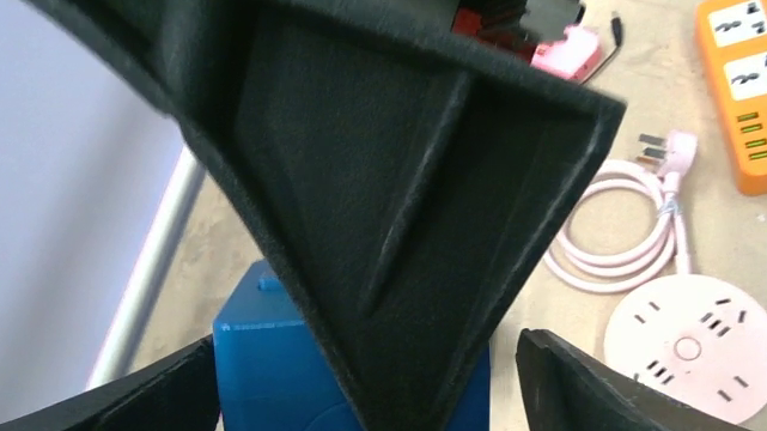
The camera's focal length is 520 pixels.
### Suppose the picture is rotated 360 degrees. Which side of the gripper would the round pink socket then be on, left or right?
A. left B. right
B

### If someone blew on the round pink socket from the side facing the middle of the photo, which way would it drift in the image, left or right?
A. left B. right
B

